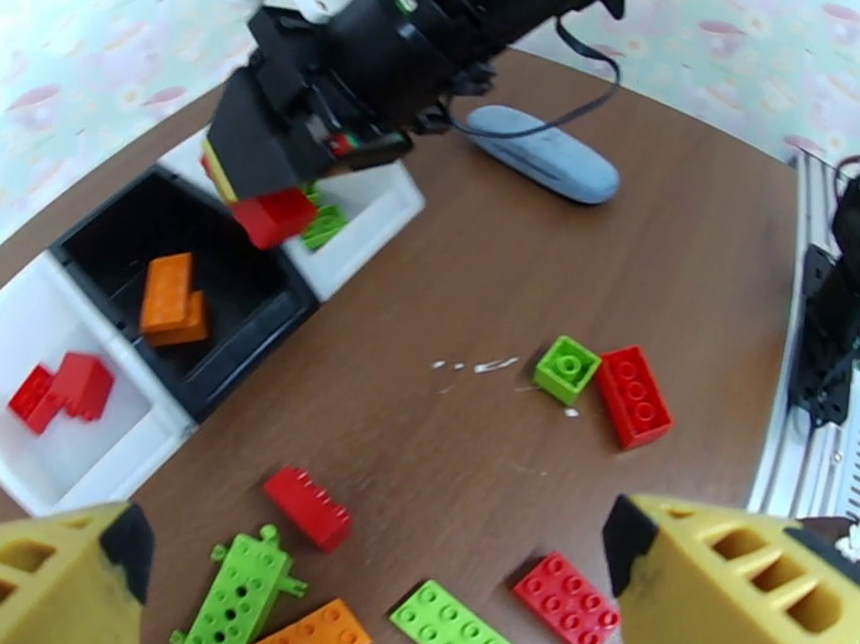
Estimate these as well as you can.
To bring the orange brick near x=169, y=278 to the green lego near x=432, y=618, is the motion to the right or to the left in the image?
Right.
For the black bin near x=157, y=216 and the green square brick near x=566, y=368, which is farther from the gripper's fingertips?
The black bin.
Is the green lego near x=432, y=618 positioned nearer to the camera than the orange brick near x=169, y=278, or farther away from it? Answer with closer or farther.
Closer.
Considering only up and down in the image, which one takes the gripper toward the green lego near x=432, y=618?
Down.
